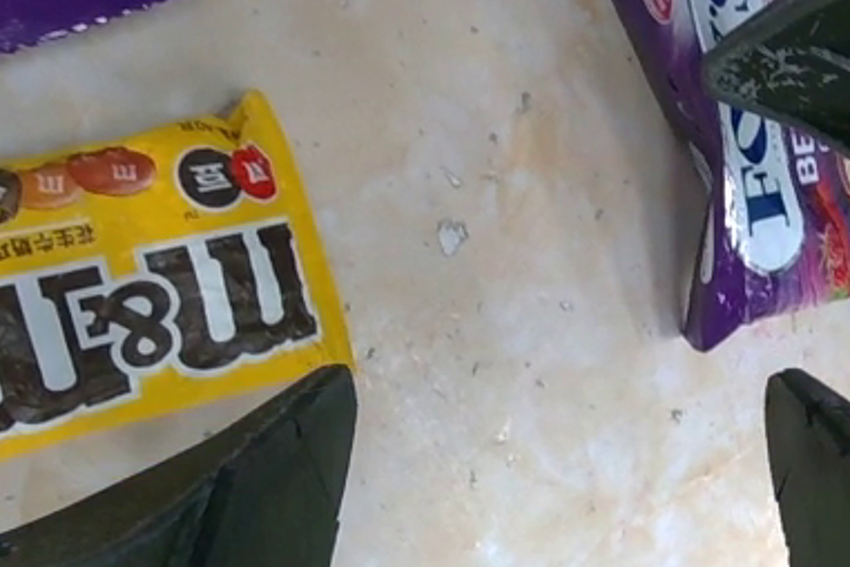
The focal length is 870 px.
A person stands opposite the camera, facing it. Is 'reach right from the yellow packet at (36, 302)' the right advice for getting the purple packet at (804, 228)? no
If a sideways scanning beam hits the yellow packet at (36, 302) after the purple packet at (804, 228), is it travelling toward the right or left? left
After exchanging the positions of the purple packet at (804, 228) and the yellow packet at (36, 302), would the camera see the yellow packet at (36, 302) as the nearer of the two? no
